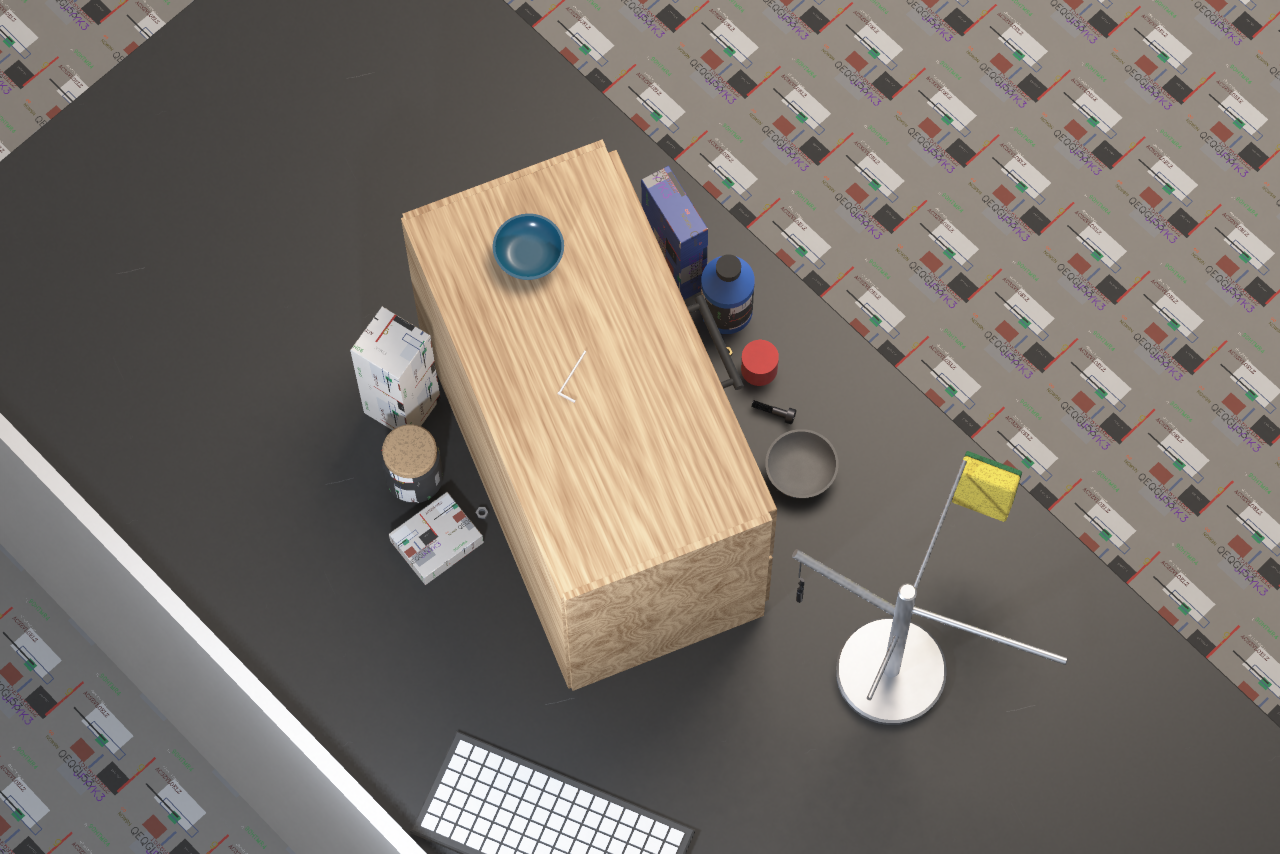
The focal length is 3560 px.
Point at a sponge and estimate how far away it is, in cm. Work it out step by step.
Position in the image: (987, 486)
Endpoints: (961, 477), (1014, 497)
Apparent span = sqrt((1014 - 961)**2 + (497 - 477)**2) = 57 px
Real span ~ 6.3 cm
Distance from the camera = focal length * real span / apparent span = 3560 * 6.3 / 57 = 393.5 cm
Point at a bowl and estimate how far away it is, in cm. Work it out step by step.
Position in the image: (801, 463)
Endpoints: (801, 429), (801, 497)
Apparent span = 497 - 429 = 68 px
Real span ~ 8.2 cm
Distance from the camera = focal length * real span / apparent span = 3560 * 8.2 / 68 = 429.3 cm
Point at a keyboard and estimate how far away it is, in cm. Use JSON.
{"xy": [533, 810], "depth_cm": 409.7}
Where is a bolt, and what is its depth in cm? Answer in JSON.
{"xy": [776, 411], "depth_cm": 426.9}
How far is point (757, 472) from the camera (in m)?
3.902
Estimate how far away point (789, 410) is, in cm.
426.4
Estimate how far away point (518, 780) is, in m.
4.110
